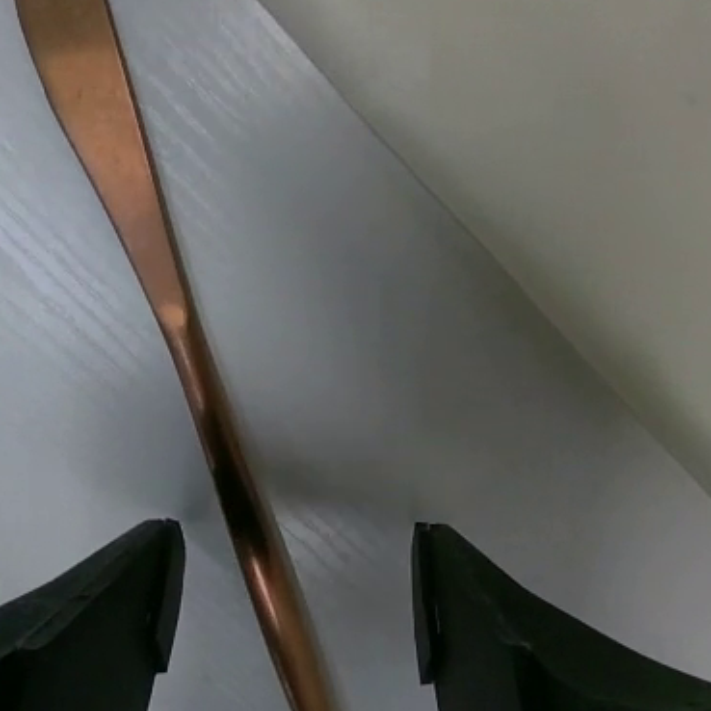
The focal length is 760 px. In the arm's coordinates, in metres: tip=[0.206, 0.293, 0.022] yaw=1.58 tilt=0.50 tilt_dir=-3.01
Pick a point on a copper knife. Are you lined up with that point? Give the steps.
Copper knife: at (64, 20)
Spot straight below the gripper: (298, 520)
Offset right in the image ≈ -0.036 m
Offset up in the image ≈ 0.092 m
Image right, in the arm's axes = (cos(yaw), sin(yaw)) = (cos(1.58), sin(1.58)) = (-0.009, 1.000)
Image up, in the arm's axes = (-sin(yaw), cos(yaw)) = (-1.000, -0.009)
Move = offset right * image right + offset up * image up = -0.036 * (-0.009, 1.000) + 0.092 * (-1.000, -0.009) = (-0.092, -0.037) m
Target = tip + move = (0.206, 0.293) + (-0.092, -0.037) = (0.114, 0.256) m
Length of the move = sqrt((-0.092)^2 + (-0.037)^2) = 0.099 m
Lined up (within 0.02 m)? 0.099 >= 0.02, so no
